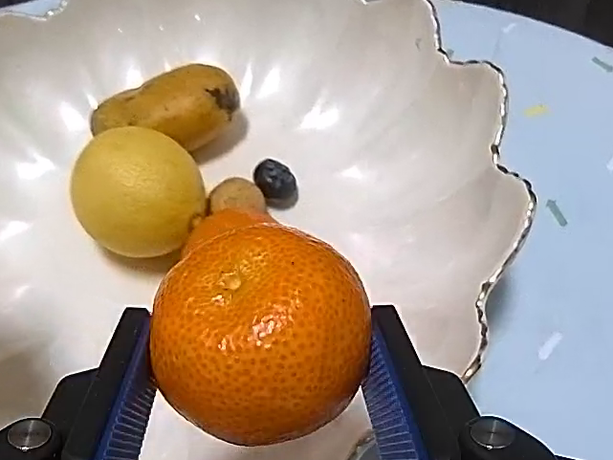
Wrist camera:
From the camera, how far is the white scalloped bowl (mm)? Digits only. -> 268
How much jaw opening does the orange seen at x=261, y=317 require (mm)? Digits only. -> 40
How far into the scene is the orange seen at x=261, y=317, counting from the camera (mm)? Digits only. -> 99
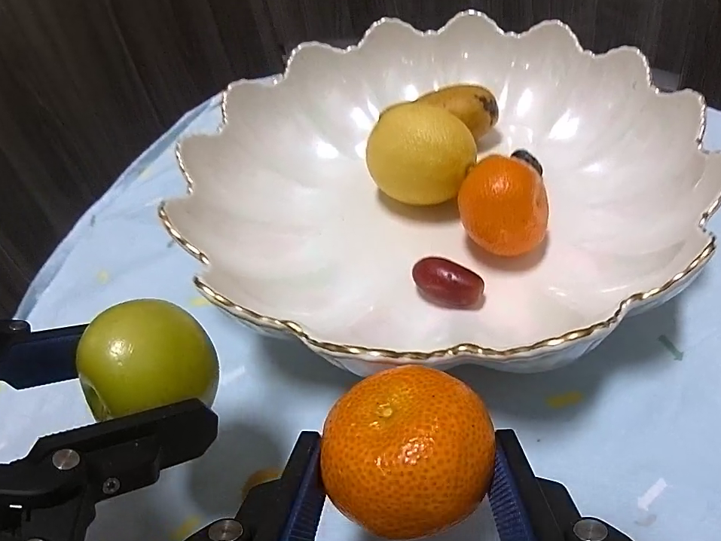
From the camera, how far is the orange seen at x=408, y=439 (mm)? Digits only. -> 99
